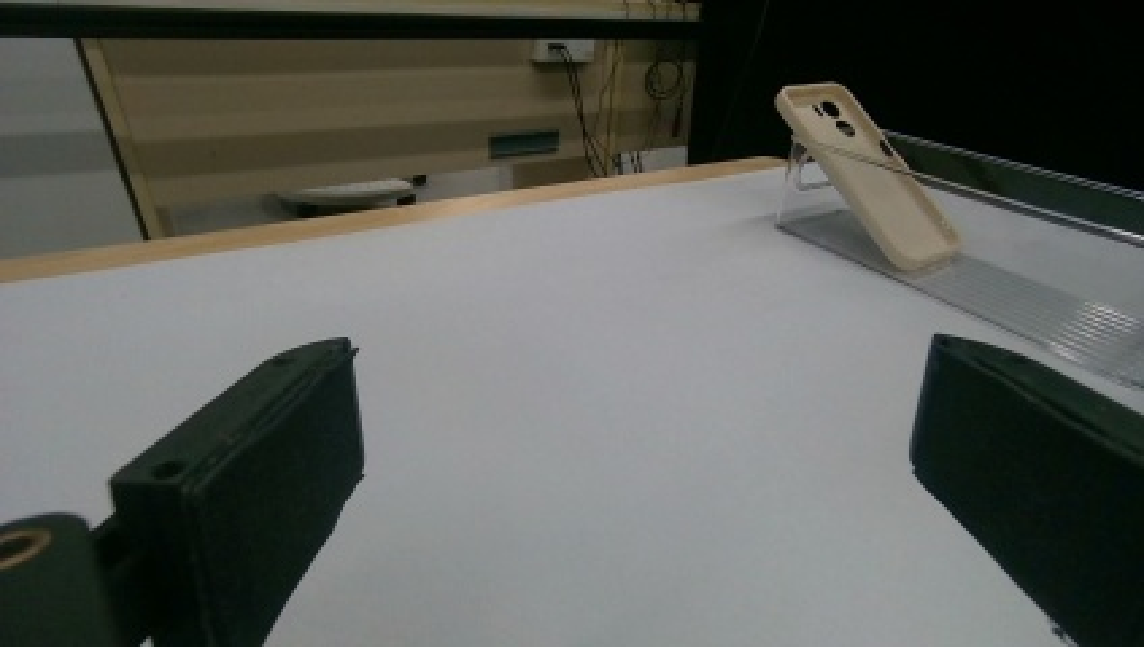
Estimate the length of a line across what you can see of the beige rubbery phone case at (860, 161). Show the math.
Actual size ≈ 17.0 cm
Endpoints: (804, 86), (936, 263)
Apparent size = √((936 - 804)² + (263 - 86)²) = 221 px
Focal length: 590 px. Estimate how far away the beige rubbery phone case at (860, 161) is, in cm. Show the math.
Distance from the camera = focal length · actual size / apparent size = 590 · 17.0 / 221 = 45.4 cm
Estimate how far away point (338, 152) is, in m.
1.375
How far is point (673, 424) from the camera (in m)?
0.254
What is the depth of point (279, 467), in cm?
6.9
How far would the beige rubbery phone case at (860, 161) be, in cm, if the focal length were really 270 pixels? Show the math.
Distance from the camera = focal length · actual size / apparent size = 270 · 17.0 / 221 = 20.8 cm
